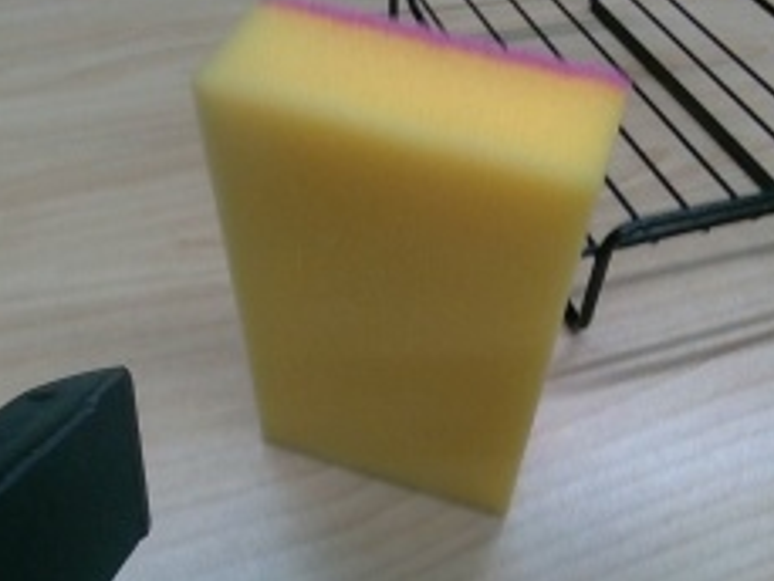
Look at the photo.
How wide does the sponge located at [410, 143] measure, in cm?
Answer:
Just about 6.6cm.
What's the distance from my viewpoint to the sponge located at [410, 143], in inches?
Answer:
That's 4.6in.
